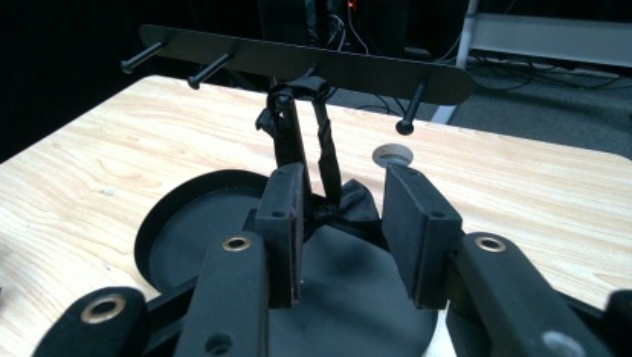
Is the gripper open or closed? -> The gripper is open, with a gap between its two fingers.
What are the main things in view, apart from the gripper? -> Table, black rack with pegs, round black tray, dark strip of material, cables
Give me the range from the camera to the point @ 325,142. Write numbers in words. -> twenty-two centimetres
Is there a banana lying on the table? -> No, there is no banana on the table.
